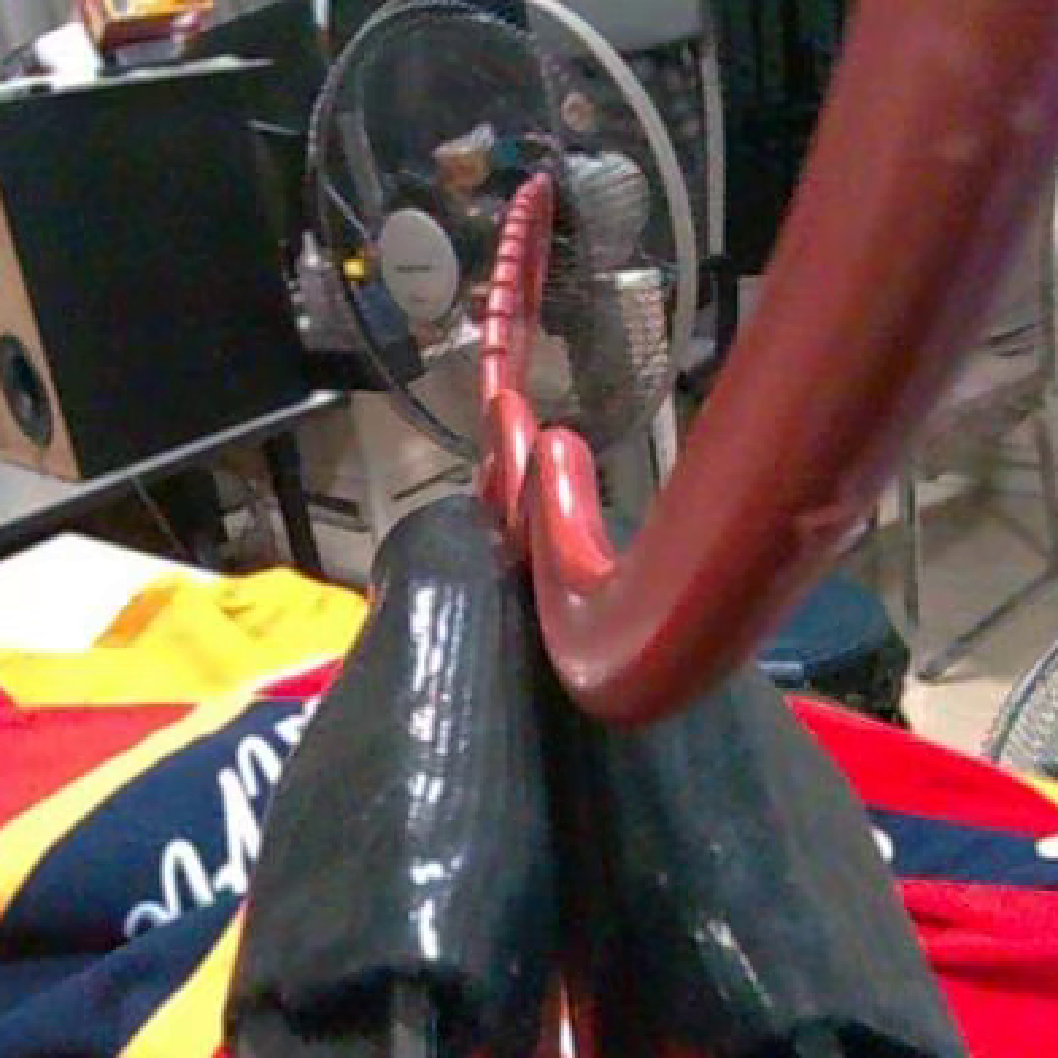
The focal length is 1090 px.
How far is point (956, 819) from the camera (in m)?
0.357
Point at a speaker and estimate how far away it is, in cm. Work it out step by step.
Location: (25, 201)
Edges: (81, 88), (152, 454)
Apparent size = sqrt((152 - 81)**2 + (454 - 88)**2) = 373 px
Actual size ~ 34.4 cm
Depth = focal length * actual size / apparent size = 1090 * 34.4 / 373 = 100.5 cm
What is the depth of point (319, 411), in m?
1.177
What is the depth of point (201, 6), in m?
1.090
